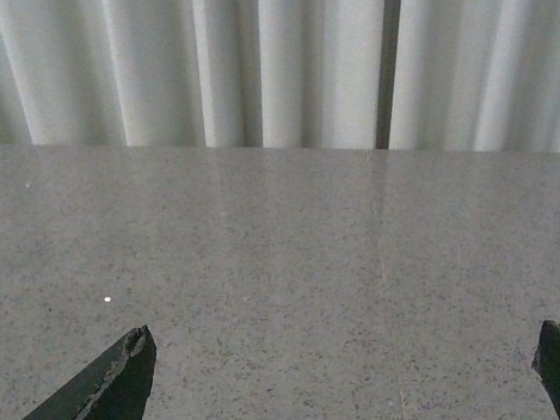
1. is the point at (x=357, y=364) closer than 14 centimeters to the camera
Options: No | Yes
No
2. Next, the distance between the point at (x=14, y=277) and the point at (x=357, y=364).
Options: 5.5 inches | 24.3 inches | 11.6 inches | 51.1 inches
11.6 inches
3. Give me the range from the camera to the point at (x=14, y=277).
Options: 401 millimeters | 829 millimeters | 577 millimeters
401 millimeters
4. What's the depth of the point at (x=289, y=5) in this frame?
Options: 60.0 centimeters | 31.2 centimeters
60.0 centimeters
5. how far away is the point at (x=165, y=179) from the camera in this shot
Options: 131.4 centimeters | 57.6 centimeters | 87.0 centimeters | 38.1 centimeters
57.6 centimeters
